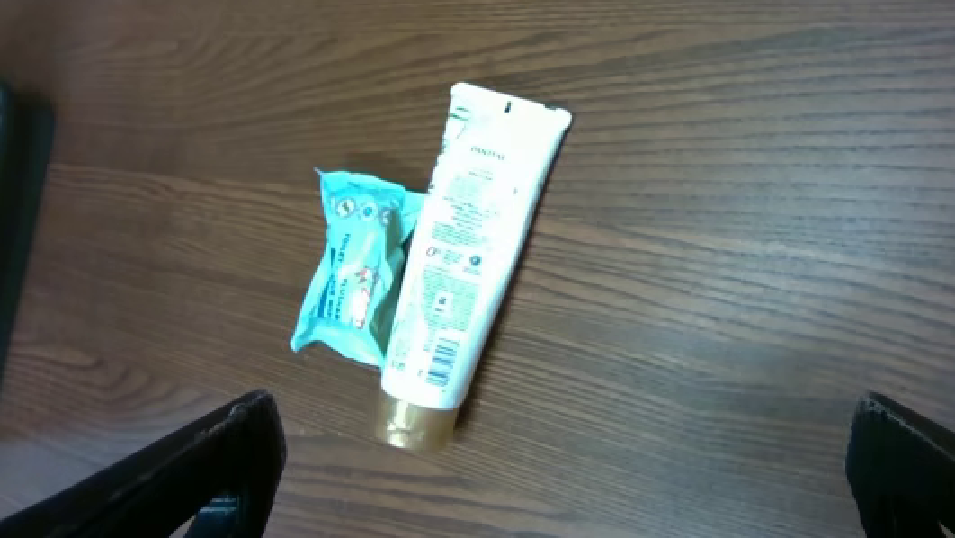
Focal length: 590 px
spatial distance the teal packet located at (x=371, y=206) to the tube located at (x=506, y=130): 0.102 metres
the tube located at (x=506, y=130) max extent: 0.213 metres
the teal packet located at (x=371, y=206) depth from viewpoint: 0.374 metres
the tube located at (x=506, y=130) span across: 0.059 metres
